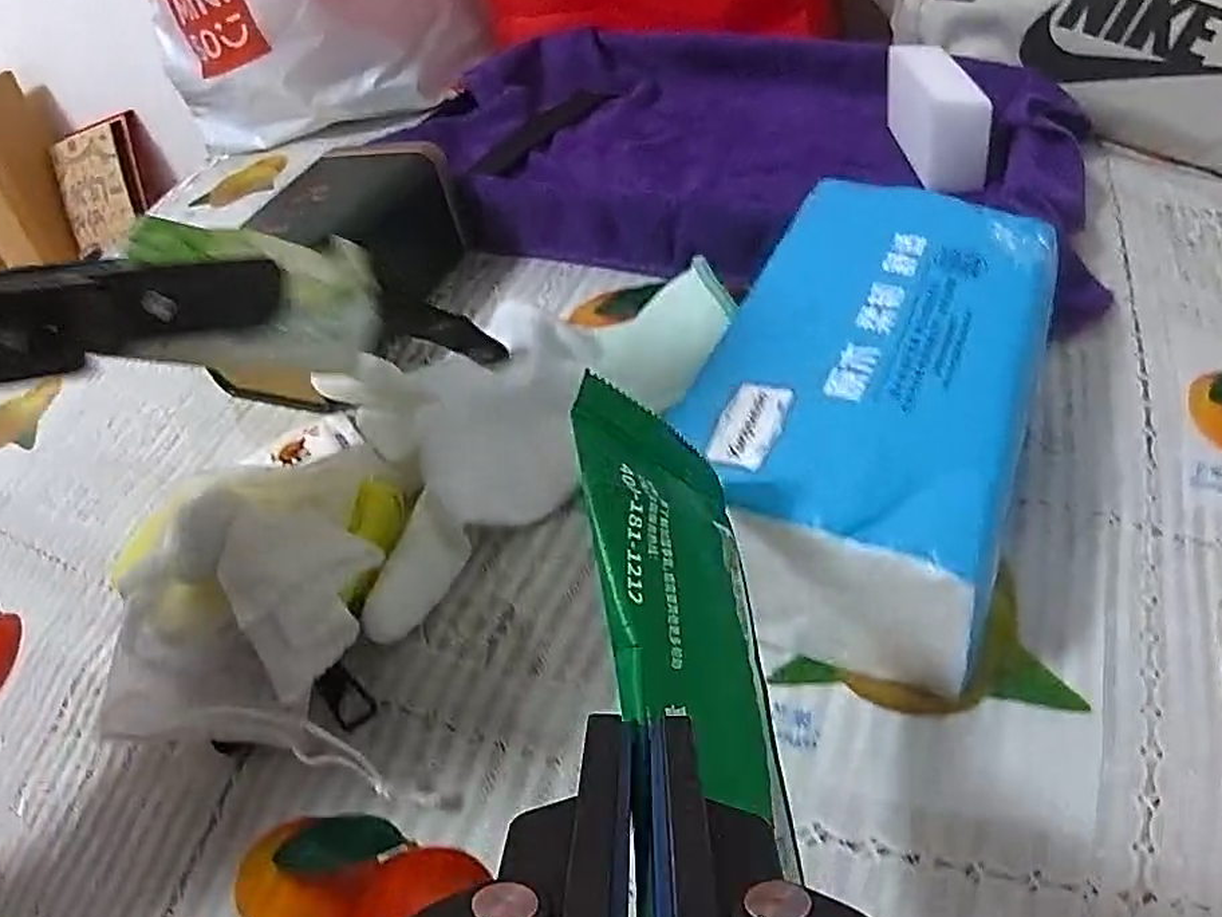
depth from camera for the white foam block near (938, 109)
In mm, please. 321
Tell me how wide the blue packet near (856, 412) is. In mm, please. 85
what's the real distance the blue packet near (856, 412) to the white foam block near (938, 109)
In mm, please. 220
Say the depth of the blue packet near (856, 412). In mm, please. 195
